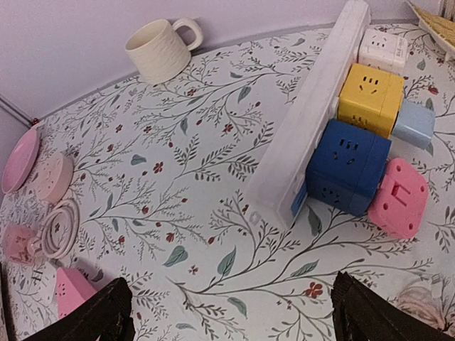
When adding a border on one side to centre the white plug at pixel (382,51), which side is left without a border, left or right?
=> left
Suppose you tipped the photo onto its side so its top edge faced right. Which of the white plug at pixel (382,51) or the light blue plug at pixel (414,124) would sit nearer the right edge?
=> the white plug
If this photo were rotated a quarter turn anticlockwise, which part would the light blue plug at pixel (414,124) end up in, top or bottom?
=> top
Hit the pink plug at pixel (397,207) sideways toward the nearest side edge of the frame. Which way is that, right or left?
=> right
